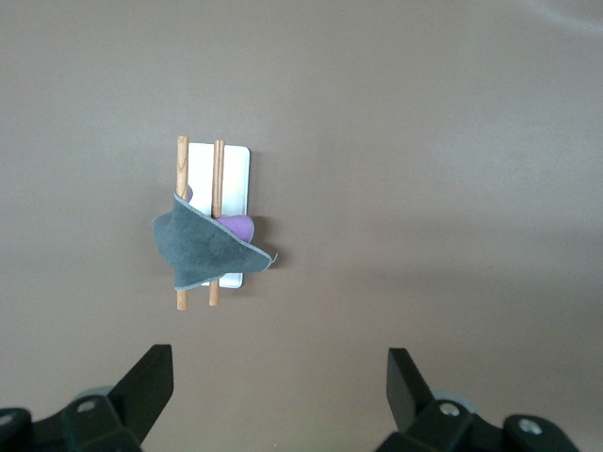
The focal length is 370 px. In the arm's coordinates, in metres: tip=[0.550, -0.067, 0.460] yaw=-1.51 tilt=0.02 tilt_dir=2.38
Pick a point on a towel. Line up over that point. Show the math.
Towel: pixel (203, 249)
Going straight down, the gripper lands at: (303, 238)
Offset right in the picture ≈ -0.135 m
Offset up in the picture ≈ 0.002 m
Picture right, in the arm's axes = (cos(yaw), sin(yaw)) = (cos(-1.51), sin(-1.51)) = (0.061, -0.998)
Picture up, in the arm's axes = (-sin(yaw), cos(yaw)) = (0.998, 0.061)
Move = offset right × picture right + offset up × picture up = -0.135 × (0.061, -0.998) + 0.002 × (0.998, 0.061) = (-0.006, 0.135) m
New position = tip + move = (0.550, -0.067) + (-0.006, 0.135) = (0.544, 0.068) m
Length of the move = √((-0.006)² + 0.135²) = 0.135 m
Already lined up (within 0.02 m)? 0.135 ≥ 0.02, so no
